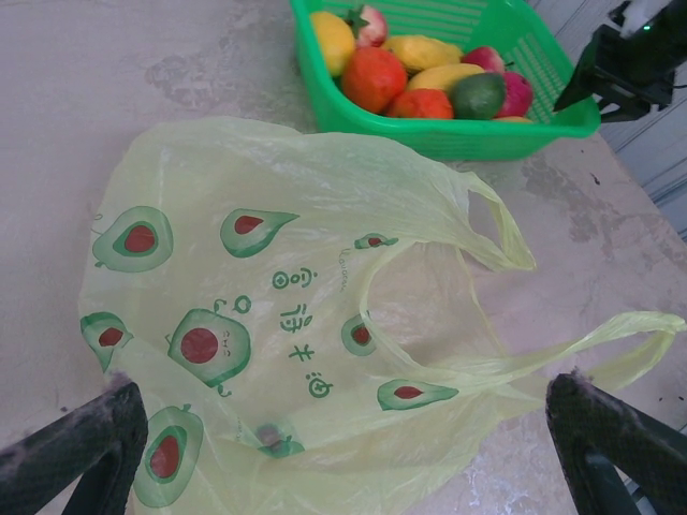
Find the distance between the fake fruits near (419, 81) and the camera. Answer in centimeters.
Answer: The depth is 50.7 centimeters.
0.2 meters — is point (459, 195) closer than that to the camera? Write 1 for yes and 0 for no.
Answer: 0
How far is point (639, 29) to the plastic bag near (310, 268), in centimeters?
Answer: Looks like 42.0 centimeters.
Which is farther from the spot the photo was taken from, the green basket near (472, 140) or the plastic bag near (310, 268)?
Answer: Looks like the green basket.
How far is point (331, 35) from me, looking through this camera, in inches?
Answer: I'd say 18.6 inches.
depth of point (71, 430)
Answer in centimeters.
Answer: The depth is 7.1 centimeters.
